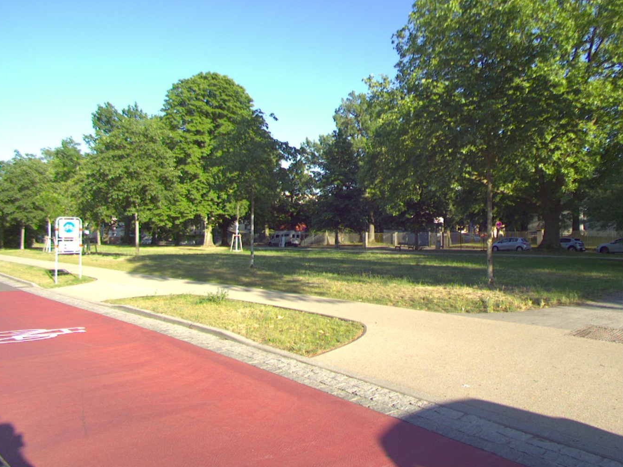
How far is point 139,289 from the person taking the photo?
45.3ft

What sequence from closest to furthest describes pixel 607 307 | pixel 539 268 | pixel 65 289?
1. pixel 607 307
2. pixel 65 289
3. pixel 539 268

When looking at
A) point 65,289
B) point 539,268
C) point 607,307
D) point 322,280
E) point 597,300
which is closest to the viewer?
point 607,307

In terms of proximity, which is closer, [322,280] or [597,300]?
[597,300]

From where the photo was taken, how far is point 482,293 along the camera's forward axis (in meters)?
9.42

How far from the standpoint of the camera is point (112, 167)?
23.9 m

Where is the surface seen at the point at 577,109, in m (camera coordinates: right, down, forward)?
(5.27, -2.38, 8.73)

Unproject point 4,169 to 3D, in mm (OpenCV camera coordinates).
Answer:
(-28888, -5950, 46848)

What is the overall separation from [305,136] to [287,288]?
58524 millimetres

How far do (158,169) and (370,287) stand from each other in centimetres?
1712

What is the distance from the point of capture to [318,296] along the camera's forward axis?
11.0 m

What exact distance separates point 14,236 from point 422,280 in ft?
194

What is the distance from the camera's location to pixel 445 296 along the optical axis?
30.8ft

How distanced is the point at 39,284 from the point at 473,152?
48.4ft

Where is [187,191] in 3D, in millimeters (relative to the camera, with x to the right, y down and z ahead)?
(-13005, -4280, 50669)

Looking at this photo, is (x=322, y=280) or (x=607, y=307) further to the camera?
(x=322, y=280)

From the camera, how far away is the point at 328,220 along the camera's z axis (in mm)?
44390

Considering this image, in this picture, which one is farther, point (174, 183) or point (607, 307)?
point (174, 183)

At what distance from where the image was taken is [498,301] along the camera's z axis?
344 inches

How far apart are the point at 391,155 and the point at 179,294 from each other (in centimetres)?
1852

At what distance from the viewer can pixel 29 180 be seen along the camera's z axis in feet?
163

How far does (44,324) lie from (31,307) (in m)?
2.83

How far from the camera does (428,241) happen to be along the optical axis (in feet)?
198
